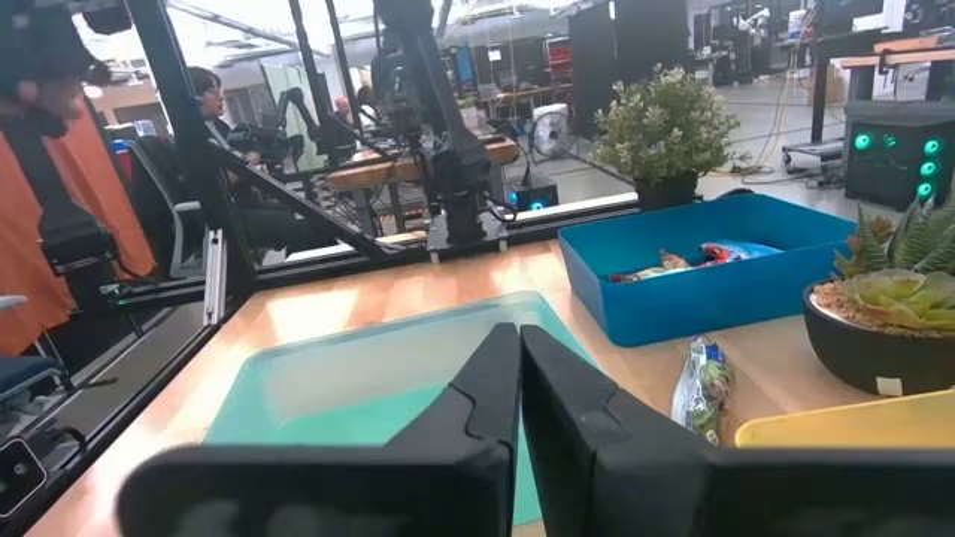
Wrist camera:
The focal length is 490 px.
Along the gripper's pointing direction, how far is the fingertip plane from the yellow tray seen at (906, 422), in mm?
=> Around 101 millimetres to go.
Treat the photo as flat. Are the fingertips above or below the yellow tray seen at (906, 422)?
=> The fingertips appear above the yellow tray seen at (906, 422) in the photo.
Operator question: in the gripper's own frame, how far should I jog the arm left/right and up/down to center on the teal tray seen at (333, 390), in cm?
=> You'd move 14.9 centimetres left and 21.3 centimetres down.
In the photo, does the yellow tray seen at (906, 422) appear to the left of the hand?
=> No.
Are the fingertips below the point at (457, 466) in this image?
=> No.
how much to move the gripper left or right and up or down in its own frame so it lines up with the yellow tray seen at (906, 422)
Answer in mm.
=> You'd move 202 millimetres right and 100 millimetres down.
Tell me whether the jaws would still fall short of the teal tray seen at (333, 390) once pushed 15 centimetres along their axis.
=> Yes.
